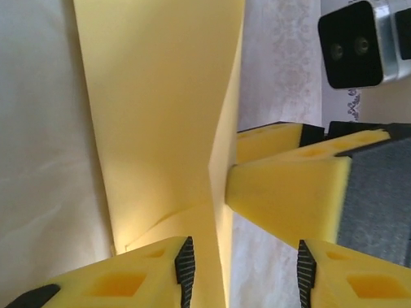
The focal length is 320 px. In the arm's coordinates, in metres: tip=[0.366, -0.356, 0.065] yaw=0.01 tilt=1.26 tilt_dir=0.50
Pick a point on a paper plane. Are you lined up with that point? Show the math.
Paper plane: at (151, 61)
Where the gripper would land if lowered vertically: (124, 236)
Gap right in the image: about 0.013 m
Gap up in the image: about 0.063 m
Image right, in the arm's axes = (cos(yaw), sin(yaw)) = (cos(0.01), sin(0.01)) = (1.000, 0.010)
Image up, in the arm's axes = (-sin(yaw), cos(yaw)) = (-0.010, 1.000)
Move = gap right * image right + gap up * image up = 0.013 * (1.000, 0.010) + 0.063 * (-0.010, 1.000) = (0.012, 0.063) m
Goal = tip + move = (0.366, -0.356) + (0.012, 0.063) = (0.378, -0.293) m
Distance to move = sqrt(0.012^2 + 0.063^2) = 0.064 m
Lined up (within 0.02 m)? 0.064 >= 0.02, so no
